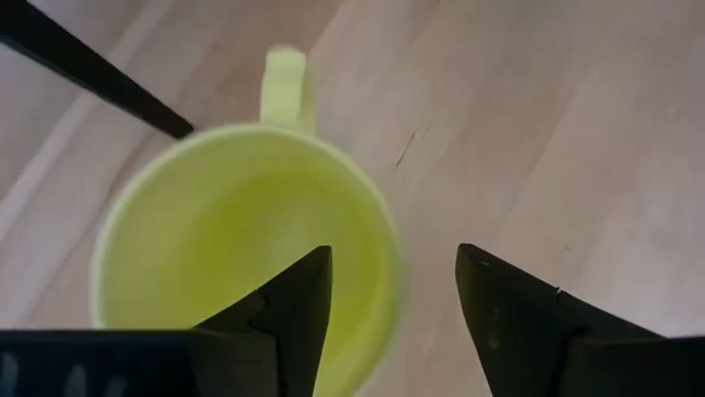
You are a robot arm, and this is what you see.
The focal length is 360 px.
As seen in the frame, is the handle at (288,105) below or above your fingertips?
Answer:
above
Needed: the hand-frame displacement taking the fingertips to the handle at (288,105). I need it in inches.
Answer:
left 1.3; up 1.8; forward 0.9
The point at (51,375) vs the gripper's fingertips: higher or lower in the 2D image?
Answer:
lower
